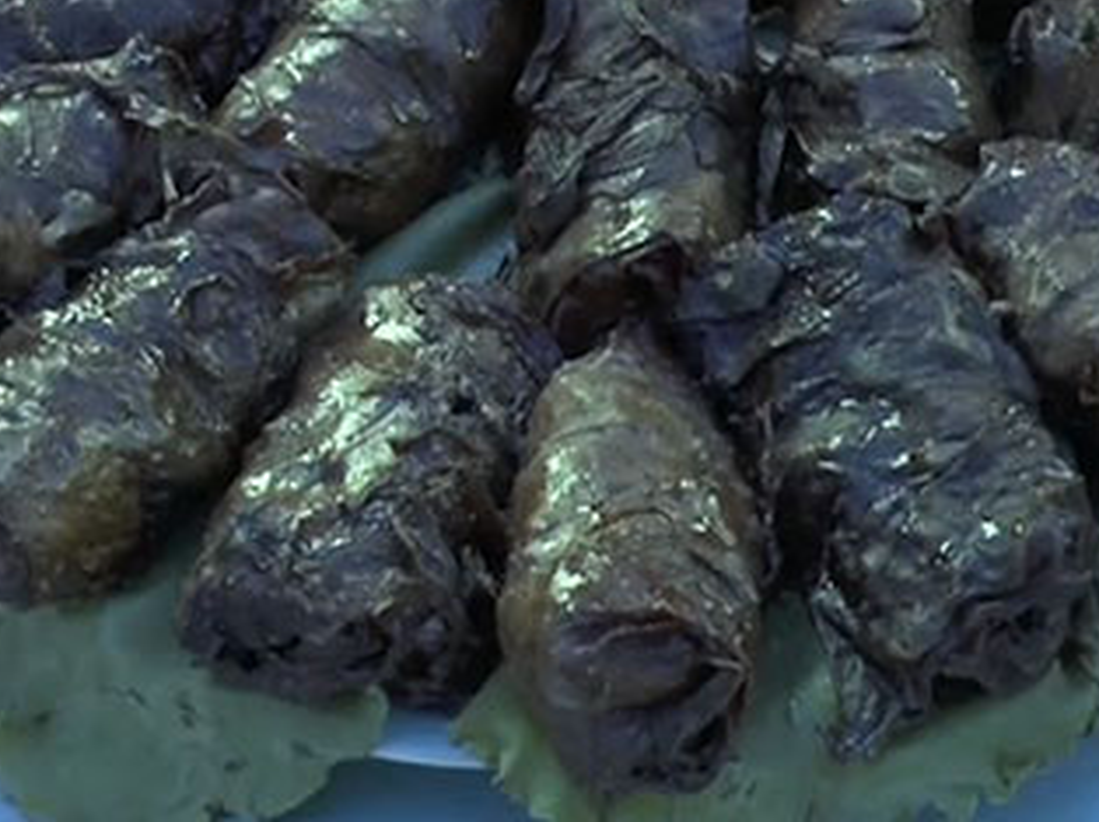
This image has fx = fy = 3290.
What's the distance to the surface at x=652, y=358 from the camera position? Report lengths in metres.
0.451 m
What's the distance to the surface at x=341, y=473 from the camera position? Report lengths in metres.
0.429 m
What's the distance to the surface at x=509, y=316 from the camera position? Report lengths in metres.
0.460 m
